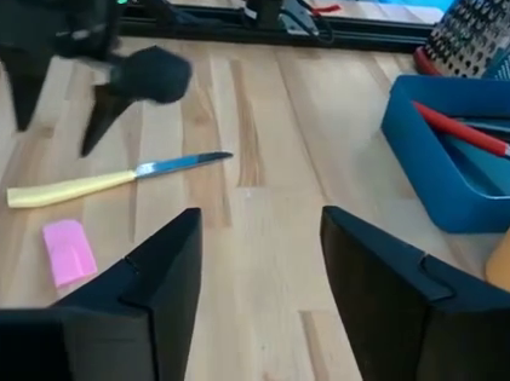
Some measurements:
the green-handled knife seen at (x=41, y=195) L-R distance from jaws (millimeters; count right as positive) = -179
jaw tips to the green-handled knife forward along the tool axis (millimeters) = 218
